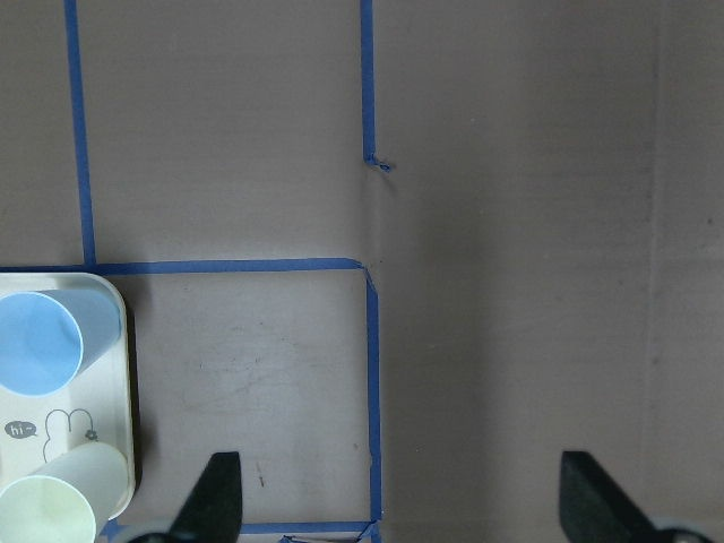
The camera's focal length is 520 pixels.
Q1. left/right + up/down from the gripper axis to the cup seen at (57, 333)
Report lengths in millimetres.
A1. The sideways and vertical offset from the gripper's axis to the cup seen at (57, 333) is 276 mm left and 25 mm down.

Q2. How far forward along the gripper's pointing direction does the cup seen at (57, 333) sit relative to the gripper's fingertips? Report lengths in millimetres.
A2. The axial distance from the jaws to the cup seen at (57, 333) is 282 mm.

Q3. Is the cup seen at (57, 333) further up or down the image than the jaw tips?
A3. In the image, the cup seen at (57, 333) appears further up.

